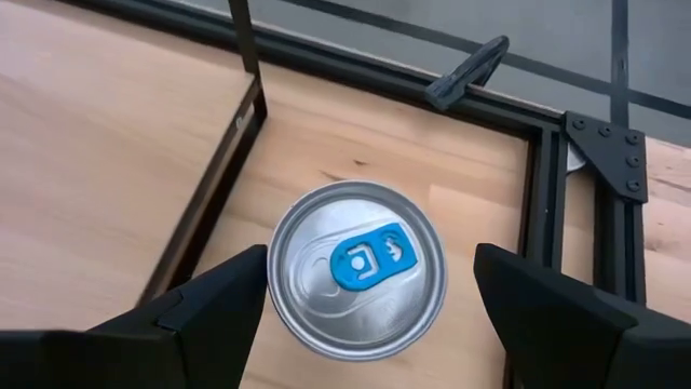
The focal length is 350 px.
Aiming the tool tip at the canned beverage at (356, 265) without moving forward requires 0.7 cm left and 0.1 cm down.
